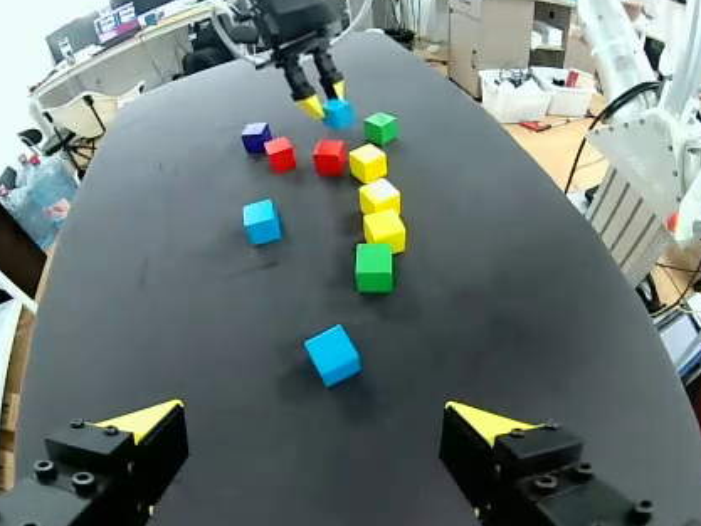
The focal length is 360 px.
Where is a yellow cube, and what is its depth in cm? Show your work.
Pixel: (384, 227)
Edge pixels: (363, 231), (405, 231)
Size in the image = 405 - 363 = 42 px
Actual size ~ 3.7 cm
Distance = focal length * actual size / size in the image = 360 * 3.7 / 42 = 31.7 cm
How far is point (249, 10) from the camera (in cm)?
33.0
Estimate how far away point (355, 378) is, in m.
0.264
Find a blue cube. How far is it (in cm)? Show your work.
Pixel: (332, 350)
Edge pixels: (323, 333), (345, 379)
Size in the image = sqrt((345 - 323)**2 + (379 - 333)**2) = 51 px
Actual size ~ 3.7 cm
Distance = focal length * actual size / size in the image = 360 * 3.7 / 51 = 26.1 cm
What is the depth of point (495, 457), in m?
0.075
